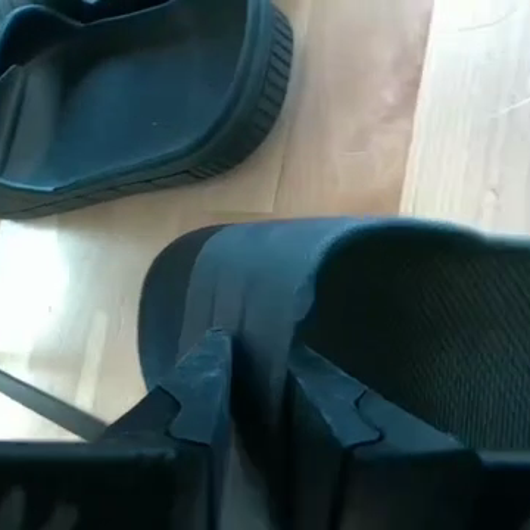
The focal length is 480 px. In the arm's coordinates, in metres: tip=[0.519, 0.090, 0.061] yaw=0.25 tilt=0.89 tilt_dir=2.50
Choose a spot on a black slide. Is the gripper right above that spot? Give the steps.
Black slide: at (125, 102)
Going straight down, the gripper lands at: (347, 370)
Gap right in the picture ≈ -0.081 m
Gap up in the picture ≈ 0.123 m
Picture right, in the arm's axes = (cos(yaw), sin(yaw)) = (cos(0.25), sin(0.25)) = (0.969, 0.247)
Picture up, in the arm's axes = (-sin(yaw), cos(yaw)) = (-0.247, 0.969)
Move = gap right * picture right + gap up * picture up = -0.081 * (0.969, 0.247) + 0.123 * (-0.247, 0.969) = (-0.109, 0.099) m
Goal = tip + move = (0.519, 0.090) + (-0.109, 0.099) = (0.410, 0.189) m
Distance to move = sqrt((-0.109)^2 + 0.099^2) = 0.147 m
Lined up (within 0.02 m)? 0.147 >= 0.02, so no
